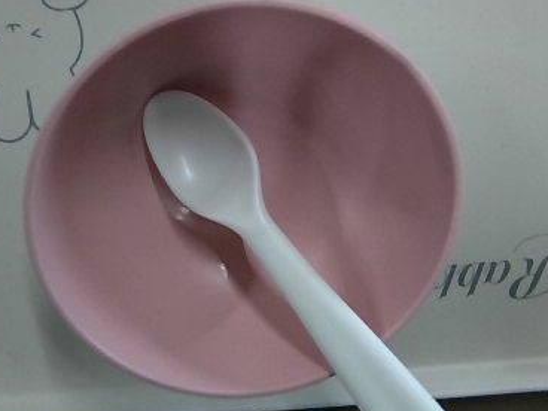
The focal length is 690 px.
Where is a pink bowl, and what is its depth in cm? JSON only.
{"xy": [155, 285], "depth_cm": 24.9}
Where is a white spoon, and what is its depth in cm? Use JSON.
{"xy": [206, 158], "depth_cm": 25.8}
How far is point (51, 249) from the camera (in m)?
0.216
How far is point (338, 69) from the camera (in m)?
0.231
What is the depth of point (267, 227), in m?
0.258
